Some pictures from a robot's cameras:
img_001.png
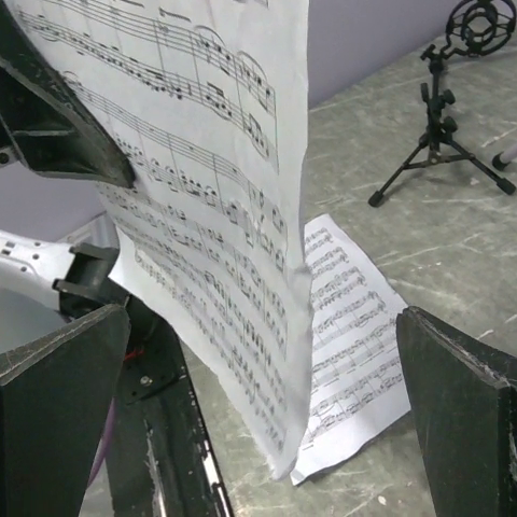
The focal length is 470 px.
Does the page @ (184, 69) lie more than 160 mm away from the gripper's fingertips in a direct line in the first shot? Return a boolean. false
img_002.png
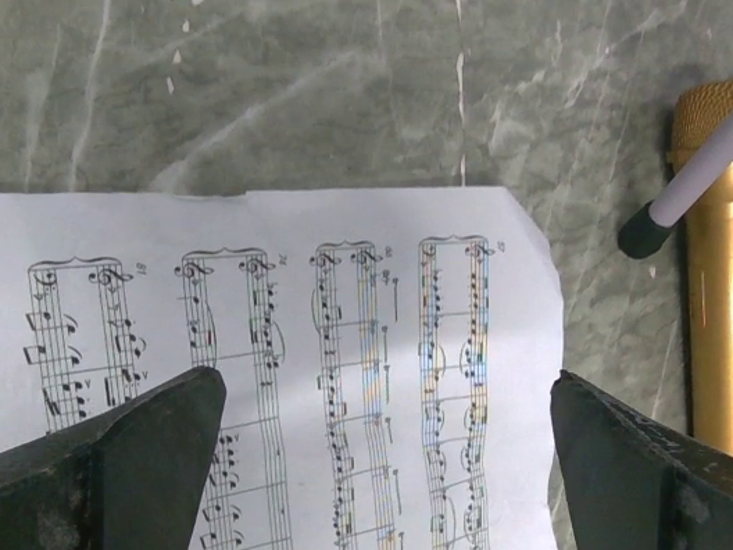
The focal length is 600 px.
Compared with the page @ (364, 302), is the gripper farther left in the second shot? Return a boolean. false
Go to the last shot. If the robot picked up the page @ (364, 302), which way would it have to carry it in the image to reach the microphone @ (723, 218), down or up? up
